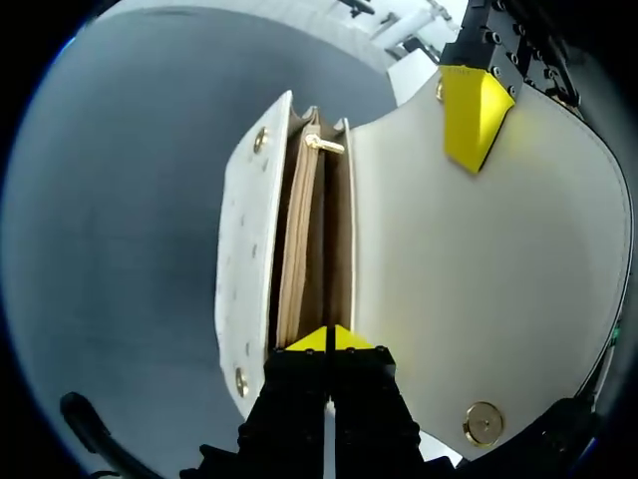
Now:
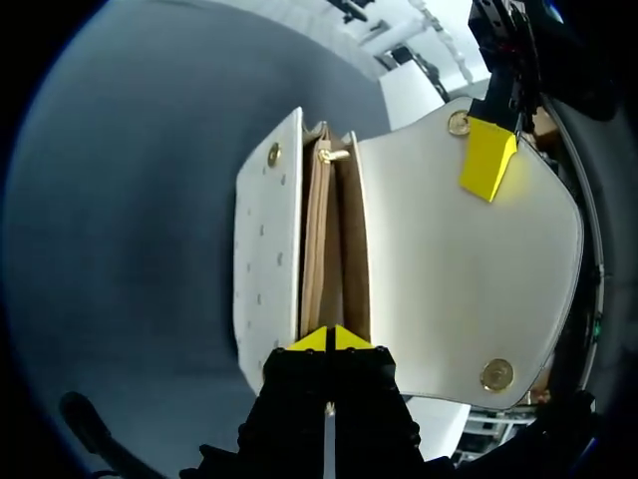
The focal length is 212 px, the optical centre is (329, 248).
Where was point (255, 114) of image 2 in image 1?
[252, 112]
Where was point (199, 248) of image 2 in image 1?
[196, 246]
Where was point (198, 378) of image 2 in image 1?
[194, 370]
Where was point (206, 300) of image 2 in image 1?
[203, 296]
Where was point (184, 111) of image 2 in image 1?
[181, 116]
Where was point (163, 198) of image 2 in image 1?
[162, 199]
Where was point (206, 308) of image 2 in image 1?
[203, 303]
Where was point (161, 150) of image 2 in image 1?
[160, 154]
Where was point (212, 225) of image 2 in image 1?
[209, 222]
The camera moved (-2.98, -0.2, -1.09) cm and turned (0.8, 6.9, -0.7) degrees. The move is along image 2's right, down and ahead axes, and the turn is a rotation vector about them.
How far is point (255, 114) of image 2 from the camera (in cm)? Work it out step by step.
Match in image 1: (252, 112)
Lens distortion: too large to triangulate
Estimated depth ≈ 22.9 cm
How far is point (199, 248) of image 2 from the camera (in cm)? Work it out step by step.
Match in image 1: (196, 246)
Lens distortion: too large to triangulate
Estimated depth ≈ 17.6 cm
